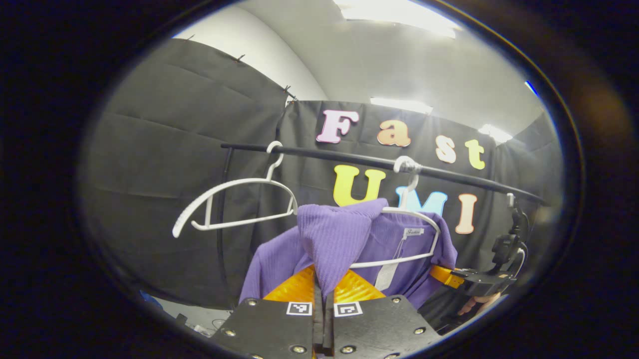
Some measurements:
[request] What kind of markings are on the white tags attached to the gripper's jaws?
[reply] Black-and-white square marker patterns
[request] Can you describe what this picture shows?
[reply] A fisheye view shows a gripper holding a purple garment by a clothes rail with white hangers, in front of a dark curtain with colorful letters.
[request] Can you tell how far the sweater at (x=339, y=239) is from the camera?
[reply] 12.2cm
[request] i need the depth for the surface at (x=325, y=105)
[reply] 119.9cm
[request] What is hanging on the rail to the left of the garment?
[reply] An empty white hanger is hanging there.
